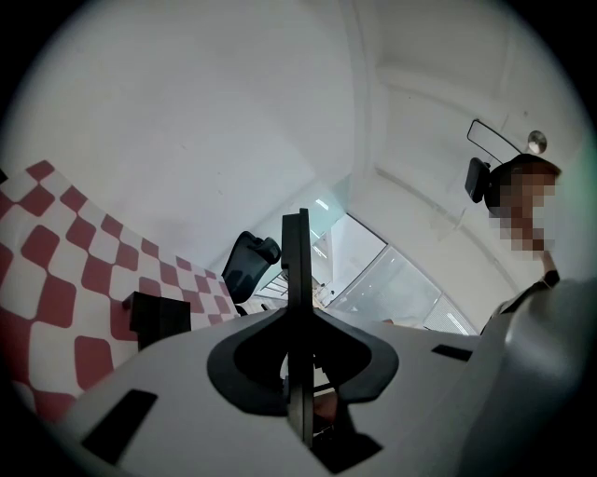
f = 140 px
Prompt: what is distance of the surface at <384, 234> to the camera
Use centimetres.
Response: 206.0

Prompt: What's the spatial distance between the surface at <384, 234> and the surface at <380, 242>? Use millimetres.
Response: 193

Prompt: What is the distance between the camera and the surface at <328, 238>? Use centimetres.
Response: 335.3

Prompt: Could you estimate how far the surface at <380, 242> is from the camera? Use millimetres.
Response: 2195

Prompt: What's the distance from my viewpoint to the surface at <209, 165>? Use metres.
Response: 0.751

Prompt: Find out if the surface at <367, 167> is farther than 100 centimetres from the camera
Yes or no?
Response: Yes.

